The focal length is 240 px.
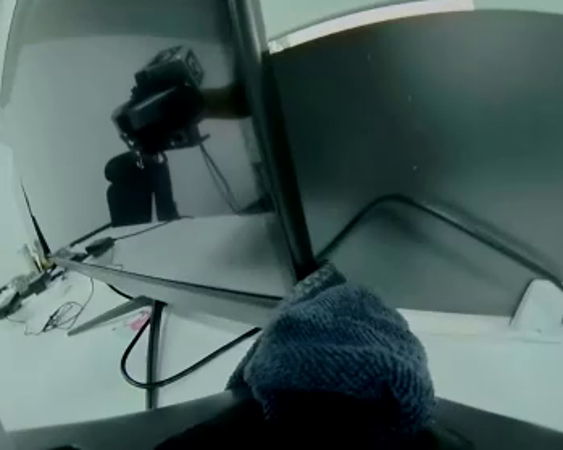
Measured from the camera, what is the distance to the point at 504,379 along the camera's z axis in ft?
0.385

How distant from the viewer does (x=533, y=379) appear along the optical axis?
0.342 ft

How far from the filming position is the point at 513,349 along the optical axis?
13.7 cm

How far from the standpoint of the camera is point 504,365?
0.129m

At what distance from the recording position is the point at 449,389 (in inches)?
5.26

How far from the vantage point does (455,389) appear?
131 mm

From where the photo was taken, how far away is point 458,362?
0.493ft

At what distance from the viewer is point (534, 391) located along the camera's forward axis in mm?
96
